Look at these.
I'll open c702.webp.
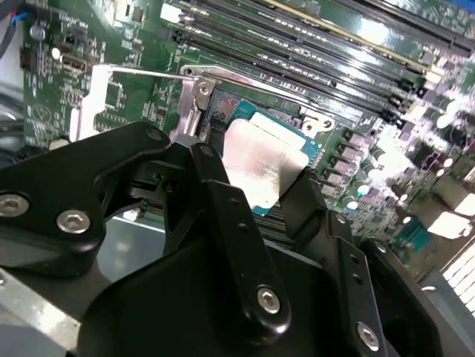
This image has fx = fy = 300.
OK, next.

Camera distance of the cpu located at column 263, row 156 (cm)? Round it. Looks like 14 cm.
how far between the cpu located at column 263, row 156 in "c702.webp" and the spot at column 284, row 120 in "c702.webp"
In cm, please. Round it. My estimate is 6 cm.
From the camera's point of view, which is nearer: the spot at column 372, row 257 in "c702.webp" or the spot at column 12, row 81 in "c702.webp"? It's the spot at column 372, row 257 in "c702.webp".
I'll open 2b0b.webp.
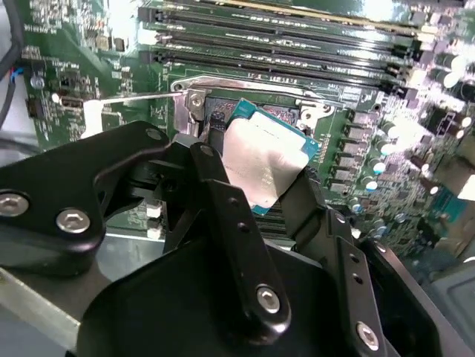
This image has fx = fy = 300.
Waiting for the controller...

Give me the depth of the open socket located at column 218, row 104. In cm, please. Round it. Depth: 18 cm.
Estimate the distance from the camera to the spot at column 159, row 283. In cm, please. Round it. Estimated at 6 cm.
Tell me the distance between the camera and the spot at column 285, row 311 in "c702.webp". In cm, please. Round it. Its depth is about 6 cm.
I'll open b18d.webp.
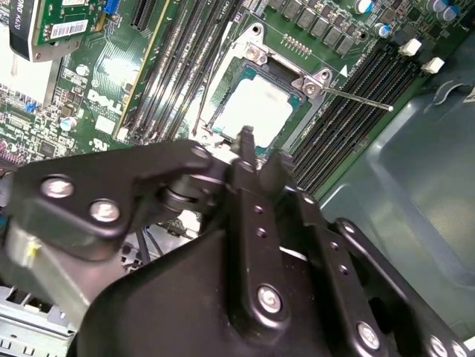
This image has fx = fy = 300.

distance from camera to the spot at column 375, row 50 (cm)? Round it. I'd say 19 cm.
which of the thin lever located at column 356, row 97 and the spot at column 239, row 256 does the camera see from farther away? The thin lever located at column 356, row 97, by depth.
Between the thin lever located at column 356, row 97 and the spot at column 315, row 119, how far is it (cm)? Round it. ~3 cm
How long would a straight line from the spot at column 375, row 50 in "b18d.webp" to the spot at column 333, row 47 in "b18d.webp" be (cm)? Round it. Looks like 3 cm.
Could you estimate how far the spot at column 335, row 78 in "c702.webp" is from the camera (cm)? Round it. The depth is 18 cm.
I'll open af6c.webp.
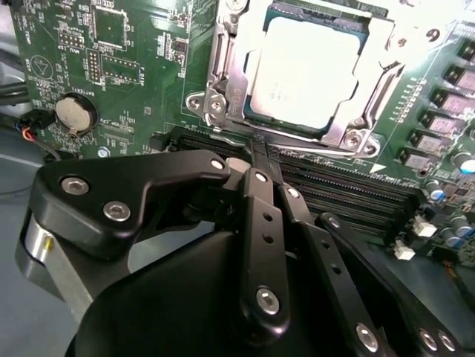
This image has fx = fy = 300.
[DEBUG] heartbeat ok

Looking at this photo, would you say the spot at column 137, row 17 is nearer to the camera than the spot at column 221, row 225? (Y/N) N
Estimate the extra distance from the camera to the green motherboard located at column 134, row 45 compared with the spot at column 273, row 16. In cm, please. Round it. Close to 2 cm.
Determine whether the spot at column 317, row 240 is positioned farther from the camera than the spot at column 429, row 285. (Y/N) N
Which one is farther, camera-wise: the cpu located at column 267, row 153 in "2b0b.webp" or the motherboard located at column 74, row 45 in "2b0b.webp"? That's the motherboard.
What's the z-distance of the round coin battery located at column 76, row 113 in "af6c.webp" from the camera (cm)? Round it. Estimated at 16 cm.
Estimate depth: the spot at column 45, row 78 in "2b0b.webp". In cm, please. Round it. It's about 18 cm away.
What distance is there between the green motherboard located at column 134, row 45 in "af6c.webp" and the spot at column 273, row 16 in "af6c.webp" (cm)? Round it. I get 7 cm.
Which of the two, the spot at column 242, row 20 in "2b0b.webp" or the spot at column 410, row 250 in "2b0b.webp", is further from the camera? The spot at column 410, row 250 in "2b0b.webp" is the more distant one.
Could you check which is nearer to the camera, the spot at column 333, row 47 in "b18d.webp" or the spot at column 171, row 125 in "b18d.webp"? the spot at column 333, row 47 in "b18d.webp"
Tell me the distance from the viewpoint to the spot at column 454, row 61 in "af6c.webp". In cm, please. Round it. Roughly 12 cm.
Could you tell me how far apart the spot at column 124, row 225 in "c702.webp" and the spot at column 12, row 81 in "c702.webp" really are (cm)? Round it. roughly 12 cm
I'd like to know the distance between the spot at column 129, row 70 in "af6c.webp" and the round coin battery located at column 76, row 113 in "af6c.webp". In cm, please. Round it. About 4 cm.
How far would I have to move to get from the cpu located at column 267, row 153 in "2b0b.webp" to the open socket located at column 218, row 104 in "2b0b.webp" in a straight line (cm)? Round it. roughly 6 cm
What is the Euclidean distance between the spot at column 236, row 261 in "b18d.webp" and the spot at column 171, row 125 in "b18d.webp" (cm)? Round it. That's roughly 17 cm.
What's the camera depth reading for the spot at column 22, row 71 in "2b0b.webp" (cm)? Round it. It's roughly 16 cm from the lens.
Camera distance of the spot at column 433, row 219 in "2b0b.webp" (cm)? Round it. Looks like 23 cm.
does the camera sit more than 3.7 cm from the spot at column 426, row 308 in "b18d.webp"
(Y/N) Y
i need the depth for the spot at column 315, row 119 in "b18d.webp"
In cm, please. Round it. 22 cm from the camera.
